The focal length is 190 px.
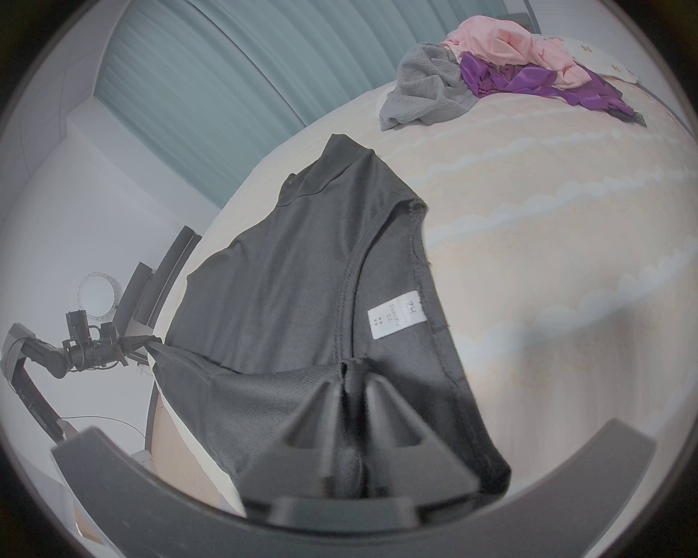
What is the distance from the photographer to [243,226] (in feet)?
1.29

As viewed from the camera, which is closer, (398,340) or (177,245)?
(398,340)

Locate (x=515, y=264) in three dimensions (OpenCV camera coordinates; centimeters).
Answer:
(9.6, -0.8, 8.6)

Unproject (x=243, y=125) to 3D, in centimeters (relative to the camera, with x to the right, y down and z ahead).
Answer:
(-87.4, -127.5, 115.7)

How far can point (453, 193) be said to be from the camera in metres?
0.13

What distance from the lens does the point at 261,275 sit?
0.21 metres

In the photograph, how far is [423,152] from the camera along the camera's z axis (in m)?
0.18

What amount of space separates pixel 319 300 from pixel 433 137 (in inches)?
9.30

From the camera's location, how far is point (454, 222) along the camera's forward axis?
4.77 inches

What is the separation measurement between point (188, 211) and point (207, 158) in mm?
705

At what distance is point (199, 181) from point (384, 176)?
8.198 ft

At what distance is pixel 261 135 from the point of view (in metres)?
1.26

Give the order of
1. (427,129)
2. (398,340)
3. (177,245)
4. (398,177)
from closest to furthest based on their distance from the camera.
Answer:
(398,340) < (398,177) < (427,129) < (177,245)

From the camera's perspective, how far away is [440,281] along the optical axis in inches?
4.25

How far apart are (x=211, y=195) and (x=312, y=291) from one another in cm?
257.4

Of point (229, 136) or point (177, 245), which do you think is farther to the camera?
point (177, 245)

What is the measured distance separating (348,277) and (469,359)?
9.2 cm

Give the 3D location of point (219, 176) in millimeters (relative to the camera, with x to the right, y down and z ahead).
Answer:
(-1382, -1097, 1610)

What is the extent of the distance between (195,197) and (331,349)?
2.67 m

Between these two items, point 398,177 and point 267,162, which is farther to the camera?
point 267,162

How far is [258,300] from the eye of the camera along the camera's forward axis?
0.19 meters

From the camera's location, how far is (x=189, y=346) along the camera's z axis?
0.779ft

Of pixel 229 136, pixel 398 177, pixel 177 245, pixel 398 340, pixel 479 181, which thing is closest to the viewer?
pixel 398 340
